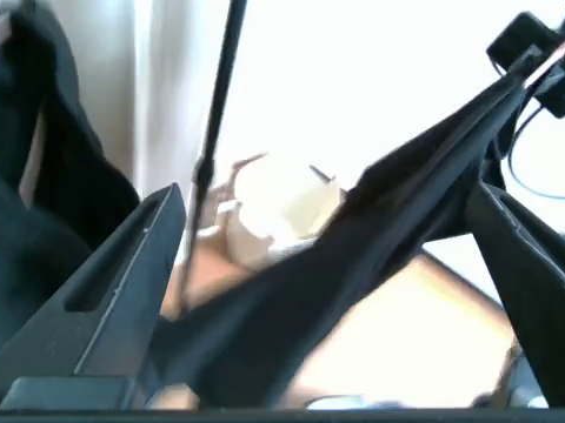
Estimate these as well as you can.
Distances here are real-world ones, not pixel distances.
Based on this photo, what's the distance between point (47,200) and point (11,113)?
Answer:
87 millimetres
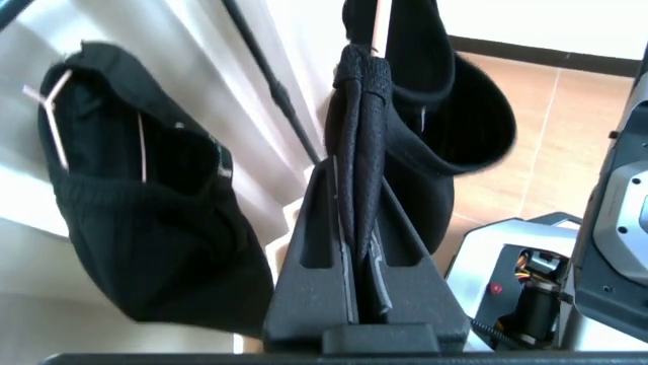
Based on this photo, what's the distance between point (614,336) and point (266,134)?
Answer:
901 millimetres
